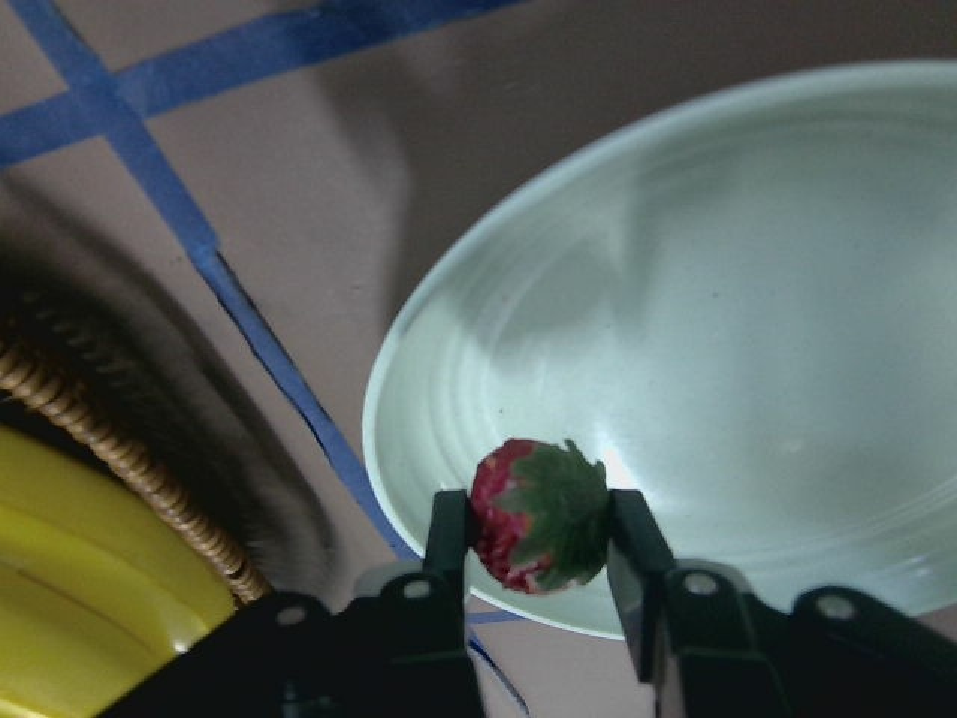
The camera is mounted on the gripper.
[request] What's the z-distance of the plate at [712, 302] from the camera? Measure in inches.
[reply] roughly 6.3 in
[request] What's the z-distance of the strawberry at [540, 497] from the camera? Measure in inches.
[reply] roughly 5.4 in
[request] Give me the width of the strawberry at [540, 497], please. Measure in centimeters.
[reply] roughly 2.7 cm
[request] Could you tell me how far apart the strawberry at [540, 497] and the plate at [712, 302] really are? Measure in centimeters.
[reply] roughly 6.1 cm
